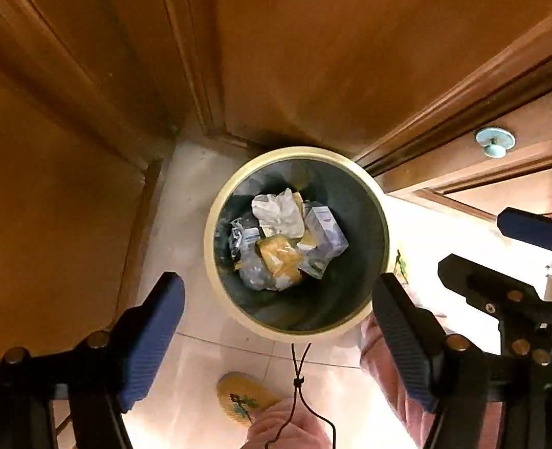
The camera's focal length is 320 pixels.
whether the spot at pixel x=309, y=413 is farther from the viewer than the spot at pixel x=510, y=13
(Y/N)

Y

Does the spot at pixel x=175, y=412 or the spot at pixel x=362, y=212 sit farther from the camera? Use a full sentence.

For the spot at pixel x=175, y=412 versus the spot at pixel x=362, y=212, the deeper object is the spot at pixel x=175, y=412.

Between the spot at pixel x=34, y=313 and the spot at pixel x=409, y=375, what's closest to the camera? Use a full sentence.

The nearer to the camera, of the spot at pixel x=34, y=313 and the spot at pixel x=409, y=375, is the spot at pixel x=409, y=375.

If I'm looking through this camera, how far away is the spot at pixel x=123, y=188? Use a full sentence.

Looking through the camera, the spot at pixel x=123, y=188 is about 14.3 inches away.

